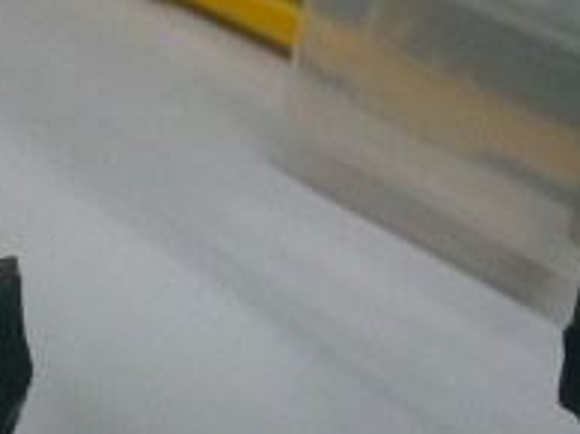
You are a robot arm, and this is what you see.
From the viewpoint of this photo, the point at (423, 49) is 7.4 inches away.
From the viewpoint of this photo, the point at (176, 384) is 6.6 inches away.
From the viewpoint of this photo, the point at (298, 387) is 6.9 inches away.
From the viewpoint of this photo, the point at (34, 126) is 9.2 inches away.
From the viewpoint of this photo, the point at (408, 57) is 7.5 inches away.
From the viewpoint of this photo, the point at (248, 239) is 8.5 inches away.
